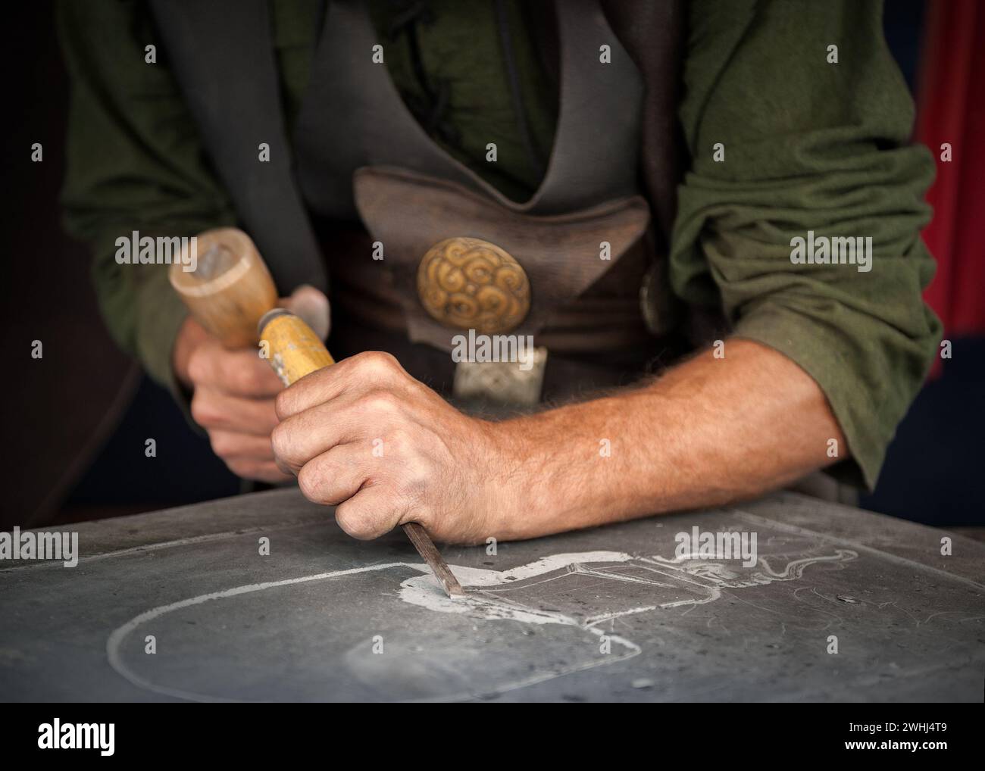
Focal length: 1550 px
In reality, the carved spiral medallion at pixel (473, 285) is 3.1 in wide.
The distance from the camera to the carved spiral medallion at pixel (473, 285) comes out to 41.6 in.
